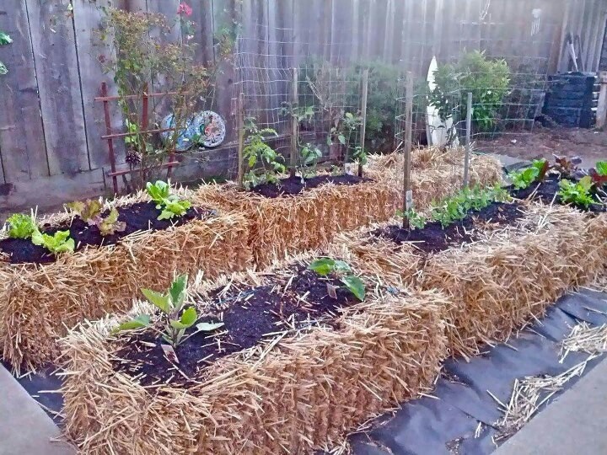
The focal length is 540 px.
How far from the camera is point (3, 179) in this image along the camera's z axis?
4.11m

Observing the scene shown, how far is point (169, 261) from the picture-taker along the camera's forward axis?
3029 millimetres

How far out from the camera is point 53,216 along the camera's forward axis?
126 inches

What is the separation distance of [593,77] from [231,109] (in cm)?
607

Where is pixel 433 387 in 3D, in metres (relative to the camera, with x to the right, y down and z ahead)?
(0.58, 0.71, 2.42)

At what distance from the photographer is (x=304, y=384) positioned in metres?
1.87

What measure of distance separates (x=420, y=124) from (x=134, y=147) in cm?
340

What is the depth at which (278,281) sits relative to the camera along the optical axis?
2.40 meters

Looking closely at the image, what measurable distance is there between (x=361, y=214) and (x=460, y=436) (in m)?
2.21

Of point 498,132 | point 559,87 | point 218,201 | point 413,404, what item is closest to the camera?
point 413,404

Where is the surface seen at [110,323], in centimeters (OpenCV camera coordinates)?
(-74, 37, 209)

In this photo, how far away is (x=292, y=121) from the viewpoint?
13.6 ft

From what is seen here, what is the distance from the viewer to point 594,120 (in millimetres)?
8586

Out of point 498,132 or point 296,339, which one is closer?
point 296,339

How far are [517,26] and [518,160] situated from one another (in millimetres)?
3273

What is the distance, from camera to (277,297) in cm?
227

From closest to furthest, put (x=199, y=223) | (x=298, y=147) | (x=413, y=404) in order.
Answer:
(x=413, y=404)
(x=199, y=223)
(x=298, y=147)

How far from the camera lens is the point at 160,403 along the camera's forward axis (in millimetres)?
1637

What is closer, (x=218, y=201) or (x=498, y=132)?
(x=218, y=201)

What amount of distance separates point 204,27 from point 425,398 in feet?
13.0

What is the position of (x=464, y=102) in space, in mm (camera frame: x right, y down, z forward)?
(1768, -1371, 5949)

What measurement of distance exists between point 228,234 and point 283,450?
5.14 ft

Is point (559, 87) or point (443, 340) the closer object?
point (443, 340)
